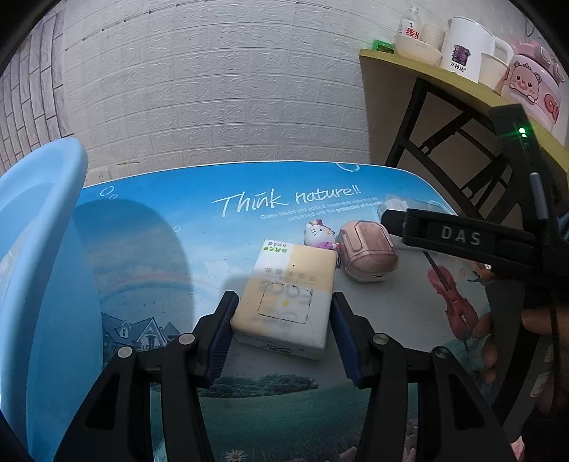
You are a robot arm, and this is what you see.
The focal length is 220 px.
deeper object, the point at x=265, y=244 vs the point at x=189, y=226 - The point at x=189, y=226
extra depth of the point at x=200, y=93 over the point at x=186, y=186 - 10.2 inches
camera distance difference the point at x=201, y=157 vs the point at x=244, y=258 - 18.3 inches
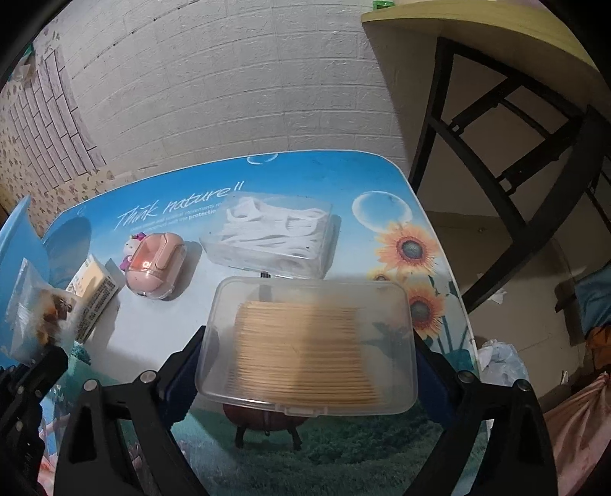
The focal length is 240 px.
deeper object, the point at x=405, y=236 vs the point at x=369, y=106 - The point at x=369, y=106
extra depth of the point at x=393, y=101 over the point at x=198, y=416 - 15.2 inches
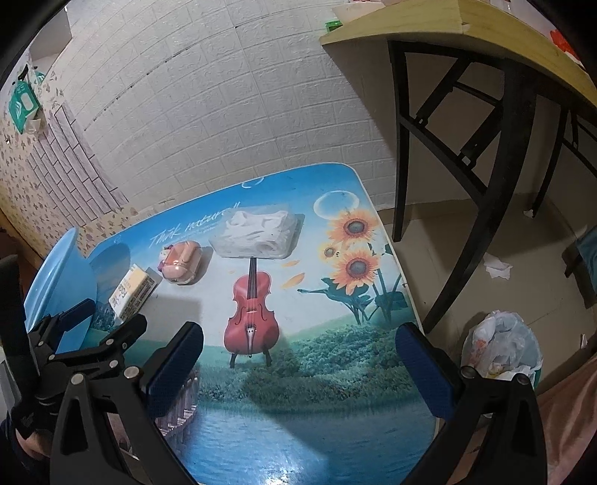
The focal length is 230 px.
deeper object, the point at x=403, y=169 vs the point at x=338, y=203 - The point at x=403, y=169
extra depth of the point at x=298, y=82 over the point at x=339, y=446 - 15.6 inches
